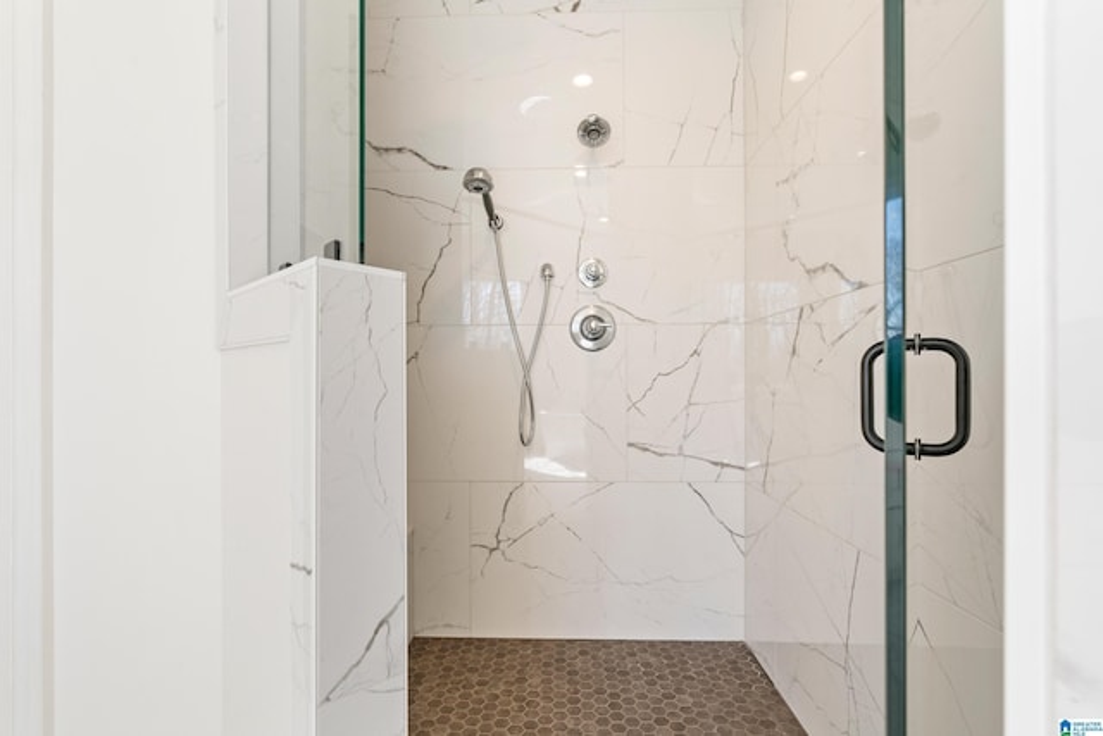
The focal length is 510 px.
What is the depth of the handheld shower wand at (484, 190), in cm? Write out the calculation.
Opposite edges: (467, 170), (502, 225)
Real size ≈ 20.9 cm
Apparent size = sqrt((502 - 467)^2 + (225 - 170)^2) = 65 px
Depth = focal length * real size / apparent size = 510 * 20.9 / 65 = 164.0 cm
